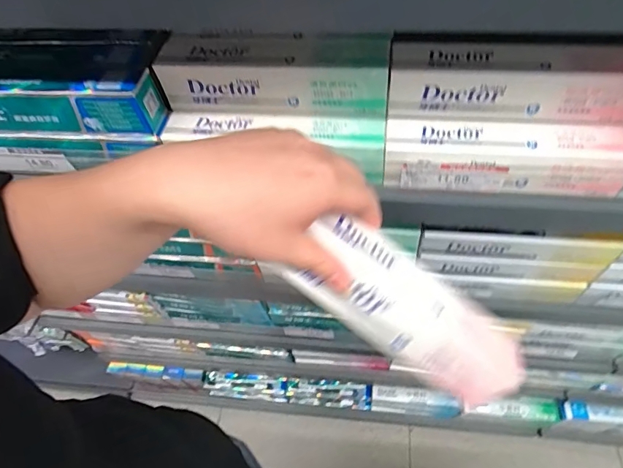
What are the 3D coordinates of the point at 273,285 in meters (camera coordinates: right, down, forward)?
(-0.059, 0.081, 0.676)

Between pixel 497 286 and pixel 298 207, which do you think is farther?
pixel 497 286

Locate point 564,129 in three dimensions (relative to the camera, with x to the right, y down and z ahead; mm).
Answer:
(242, -100, 389)

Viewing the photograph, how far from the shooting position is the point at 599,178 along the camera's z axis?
1.285ft

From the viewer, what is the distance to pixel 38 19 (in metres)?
0.316

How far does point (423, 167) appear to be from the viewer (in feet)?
1.350

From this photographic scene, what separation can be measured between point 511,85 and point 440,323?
22.6 cm

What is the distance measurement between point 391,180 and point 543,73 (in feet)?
0.555

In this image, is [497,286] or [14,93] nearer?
[14,93]

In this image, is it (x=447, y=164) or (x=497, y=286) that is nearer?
(x=447, y=164)

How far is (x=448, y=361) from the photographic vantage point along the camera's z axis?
34.1 cm

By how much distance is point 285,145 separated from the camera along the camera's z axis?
0.267m

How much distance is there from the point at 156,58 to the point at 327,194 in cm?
26.9

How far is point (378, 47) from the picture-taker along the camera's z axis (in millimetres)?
404

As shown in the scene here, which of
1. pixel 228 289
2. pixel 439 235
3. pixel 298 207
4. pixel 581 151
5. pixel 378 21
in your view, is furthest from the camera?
pixel 228 289

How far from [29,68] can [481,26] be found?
44.3 centimetres

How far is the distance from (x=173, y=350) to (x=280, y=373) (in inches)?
10.86

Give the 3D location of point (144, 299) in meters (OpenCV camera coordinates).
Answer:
(-0.320, 0.125, 0.843)

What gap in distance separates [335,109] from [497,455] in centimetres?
120.5

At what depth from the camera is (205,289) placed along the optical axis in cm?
72.7

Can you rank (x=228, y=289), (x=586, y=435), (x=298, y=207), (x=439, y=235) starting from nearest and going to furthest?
(x=298, y=207), (x=439, y=235), (x=228, y=289), (x=586, y=435)

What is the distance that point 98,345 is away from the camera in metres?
1.134

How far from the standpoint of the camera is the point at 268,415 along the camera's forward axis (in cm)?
129.8
